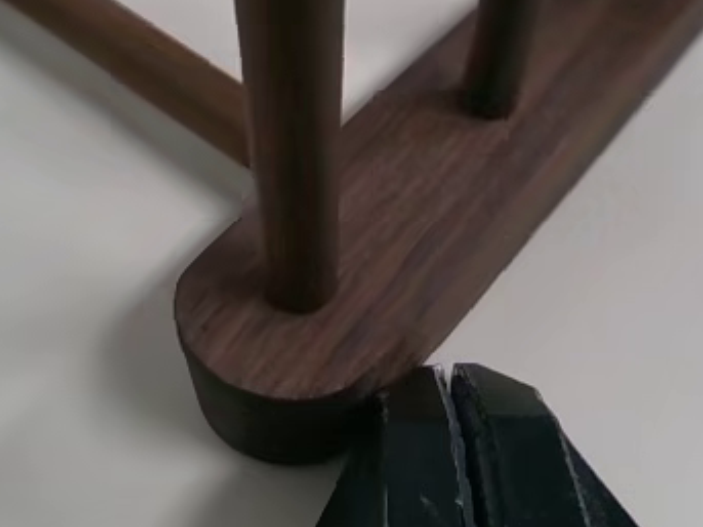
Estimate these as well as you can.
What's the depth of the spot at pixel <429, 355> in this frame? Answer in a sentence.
The spot at pixel <429, 355> lies at roughly 10.8 cm from the camera.
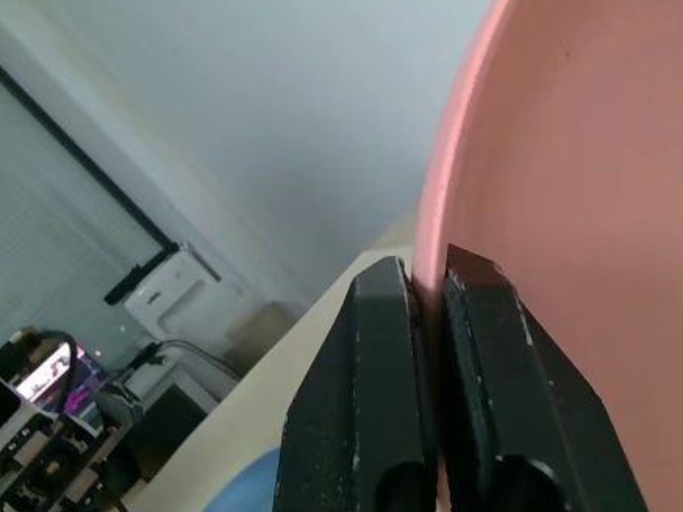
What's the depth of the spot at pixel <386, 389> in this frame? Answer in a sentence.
The spot at pixel <386, 389> lies at roughly 6.5 cm from the camera.
